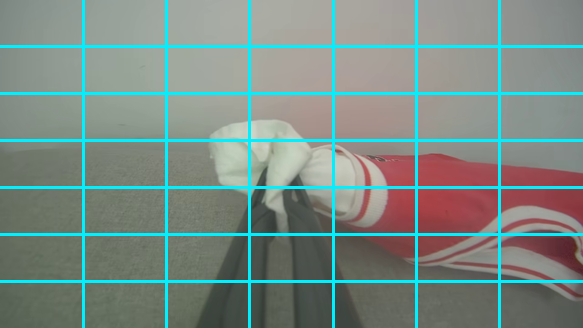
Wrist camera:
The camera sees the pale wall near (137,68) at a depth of thirteen inches.
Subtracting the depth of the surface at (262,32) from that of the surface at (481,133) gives five inches.
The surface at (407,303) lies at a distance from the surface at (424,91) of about thirteen inches.
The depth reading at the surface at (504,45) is thirteen inches.
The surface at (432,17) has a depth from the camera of twelve inches.
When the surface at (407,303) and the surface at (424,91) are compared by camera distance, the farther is the surface at (424,91).
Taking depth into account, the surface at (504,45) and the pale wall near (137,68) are twenty-two inches apart.
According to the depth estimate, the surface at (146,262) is seven inches from the camera.
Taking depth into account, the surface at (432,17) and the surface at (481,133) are ten inches apart.
